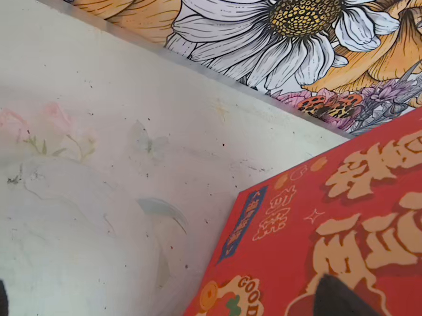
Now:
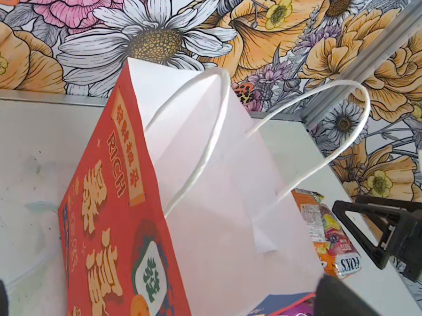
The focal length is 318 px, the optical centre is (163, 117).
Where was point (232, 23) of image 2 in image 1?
[403, 13]
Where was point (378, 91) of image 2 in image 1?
out of view
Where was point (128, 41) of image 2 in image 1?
out of view
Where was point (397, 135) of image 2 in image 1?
out of view
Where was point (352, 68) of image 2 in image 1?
out of view
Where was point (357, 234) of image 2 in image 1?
out of view
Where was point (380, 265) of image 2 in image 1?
out of view
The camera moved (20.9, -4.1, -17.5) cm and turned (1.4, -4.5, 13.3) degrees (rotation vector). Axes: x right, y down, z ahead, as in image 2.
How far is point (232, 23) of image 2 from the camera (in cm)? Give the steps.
In image 1: (403, 13)
Lens distortion: small, but non-square pixels can throw off triangulation
Estimated depth ≈ 61.4 cm
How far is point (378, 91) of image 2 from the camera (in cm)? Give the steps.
In image 1: out of view, so can't triangulate
Estimated depth ≈ 79.9 cm
